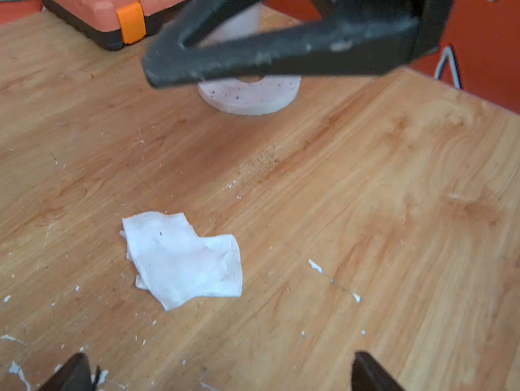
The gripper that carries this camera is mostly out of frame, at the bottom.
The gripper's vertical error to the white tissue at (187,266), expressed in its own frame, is 6.0 cm down.
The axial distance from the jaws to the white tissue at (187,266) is 11.7 cm.
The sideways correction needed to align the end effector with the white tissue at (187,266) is 2.5 cm left.
